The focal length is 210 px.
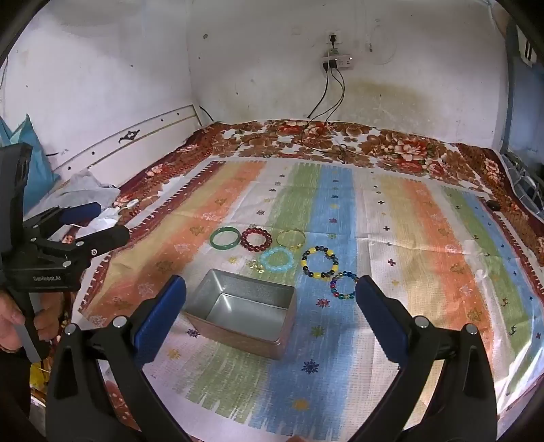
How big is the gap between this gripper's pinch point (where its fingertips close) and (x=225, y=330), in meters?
0.16

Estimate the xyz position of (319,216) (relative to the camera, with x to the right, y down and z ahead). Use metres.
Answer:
(0.121, -0.008, 0.527)

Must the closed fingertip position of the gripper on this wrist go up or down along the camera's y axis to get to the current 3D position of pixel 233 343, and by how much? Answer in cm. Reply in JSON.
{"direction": "down", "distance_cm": 14.2}

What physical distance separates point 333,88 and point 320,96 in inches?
3.84

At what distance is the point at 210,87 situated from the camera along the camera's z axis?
46.85 inches

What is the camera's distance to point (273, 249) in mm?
446

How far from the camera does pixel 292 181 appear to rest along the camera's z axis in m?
0.69

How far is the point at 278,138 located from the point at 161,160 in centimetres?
63.3

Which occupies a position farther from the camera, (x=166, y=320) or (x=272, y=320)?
(x=272, y=320)

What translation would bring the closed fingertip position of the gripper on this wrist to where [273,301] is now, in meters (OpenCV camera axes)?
(0.001, 0.093, 0.186)

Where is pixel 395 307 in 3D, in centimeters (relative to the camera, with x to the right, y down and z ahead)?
(5.7, 4.0, 7.8)

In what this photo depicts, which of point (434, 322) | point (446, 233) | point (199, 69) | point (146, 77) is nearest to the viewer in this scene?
point (434, 322)

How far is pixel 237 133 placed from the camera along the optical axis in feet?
3.66

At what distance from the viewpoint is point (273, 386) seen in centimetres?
21.9

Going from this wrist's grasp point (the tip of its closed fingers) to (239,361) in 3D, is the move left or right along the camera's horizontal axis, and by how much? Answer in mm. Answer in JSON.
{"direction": "left", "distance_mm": 49}

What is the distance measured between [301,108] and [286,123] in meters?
0.12

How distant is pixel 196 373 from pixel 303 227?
38.7 centimetres

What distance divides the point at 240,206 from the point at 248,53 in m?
1.07

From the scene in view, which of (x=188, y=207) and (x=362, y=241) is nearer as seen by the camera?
(x=362, y=241)

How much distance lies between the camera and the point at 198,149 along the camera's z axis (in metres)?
1.03

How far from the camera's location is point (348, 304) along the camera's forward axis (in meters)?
0.32

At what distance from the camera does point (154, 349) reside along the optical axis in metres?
0.07

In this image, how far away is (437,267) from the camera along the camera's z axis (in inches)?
13.79

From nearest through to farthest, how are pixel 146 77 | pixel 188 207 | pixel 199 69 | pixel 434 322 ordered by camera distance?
pixel 434 322 → pixel 188 207 → pixel 146 77 → pixel 199 69

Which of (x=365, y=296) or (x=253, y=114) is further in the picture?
(x=253, y=114)

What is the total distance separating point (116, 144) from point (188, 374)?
1.06m

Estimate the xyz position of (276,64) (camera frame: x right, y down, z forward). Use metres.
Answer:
(0.029, -0.919, 0.981)
